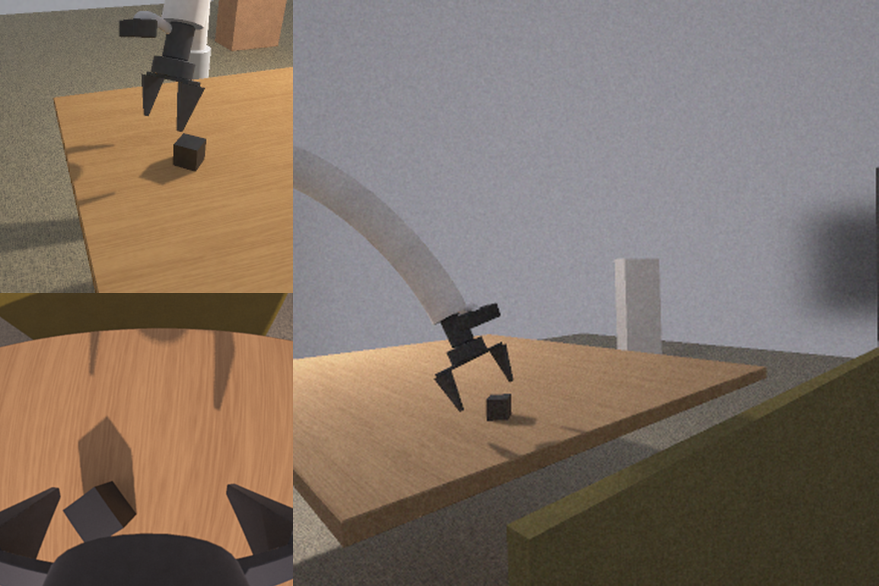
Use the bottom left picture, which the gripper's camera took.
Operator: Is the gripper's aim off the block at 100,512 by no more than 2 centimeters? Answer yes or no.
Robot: No
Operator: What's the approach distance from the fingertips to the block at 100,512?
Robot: 0.016 meters
